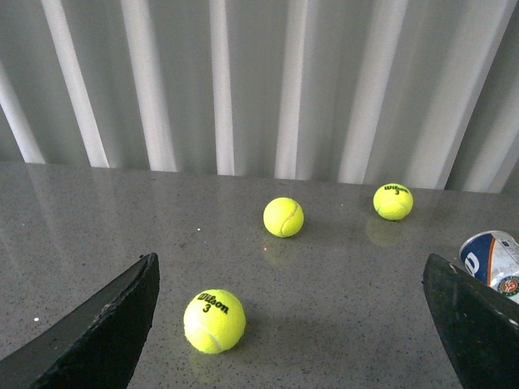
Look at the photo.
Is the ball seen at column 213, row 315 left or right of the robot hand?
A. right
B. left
B.

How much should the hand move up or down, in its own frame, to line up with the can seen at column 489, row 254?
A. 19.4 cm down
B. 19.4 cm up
A.

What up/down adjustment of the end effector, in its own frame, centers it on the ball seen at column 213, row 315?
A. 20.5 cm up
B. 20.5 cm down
B.

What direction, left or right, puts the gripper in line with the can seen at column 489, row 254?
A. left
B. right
B.

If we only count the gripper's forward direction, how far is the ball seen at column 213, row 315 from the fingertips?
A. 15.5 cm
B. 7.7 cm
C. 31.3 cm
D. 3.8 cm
A.

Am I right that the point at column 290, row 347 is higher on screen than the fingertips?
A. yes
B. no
B.

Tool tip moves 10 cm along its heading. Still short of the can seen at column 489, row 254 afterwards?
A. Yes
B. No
A.

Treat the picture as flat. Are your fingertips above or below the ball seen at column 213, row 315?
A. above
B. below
A.

